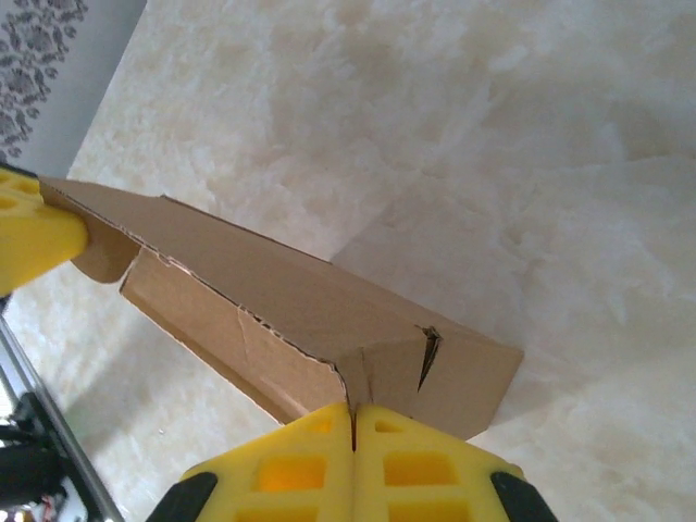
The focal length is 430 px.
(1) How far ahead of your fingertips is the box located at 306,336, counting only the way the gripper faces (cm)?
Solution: 0.6 cm
